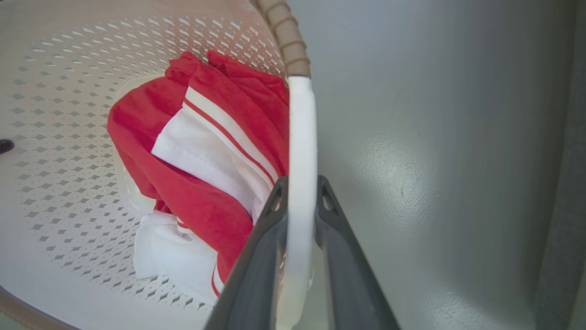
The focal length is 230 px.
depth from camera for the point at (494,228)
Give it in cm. 22.6
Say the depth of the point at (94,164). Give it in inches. 9.4
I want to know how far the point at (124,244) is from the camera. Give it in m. 0.229
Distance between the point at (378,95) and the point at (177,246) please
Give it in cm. 25.0
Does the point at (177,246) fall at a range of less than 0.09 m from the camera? no
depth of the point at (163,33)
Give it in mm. 164
